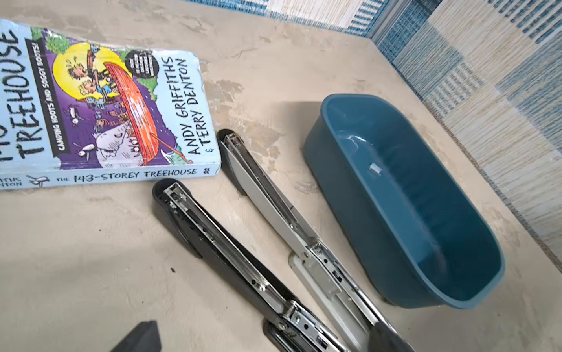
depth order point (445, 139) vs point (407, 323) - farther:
Point (445, 139).
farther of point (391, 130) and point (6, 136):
Point (391, 130).
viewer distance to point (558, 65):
0.520 m.
